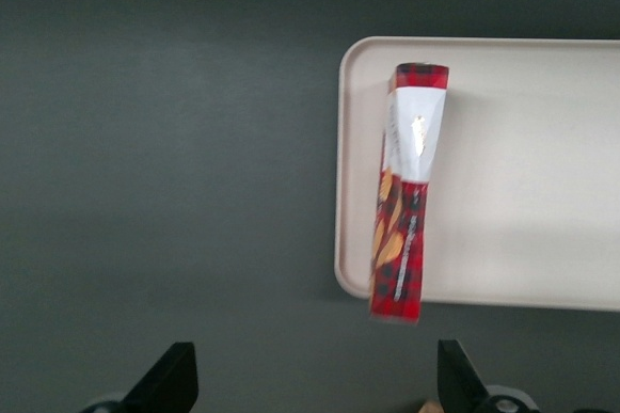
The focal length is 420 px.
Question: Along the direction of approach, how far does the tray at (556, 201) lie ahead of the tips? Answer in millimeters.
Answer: 262

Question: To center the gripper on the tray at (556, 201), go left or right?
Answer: right

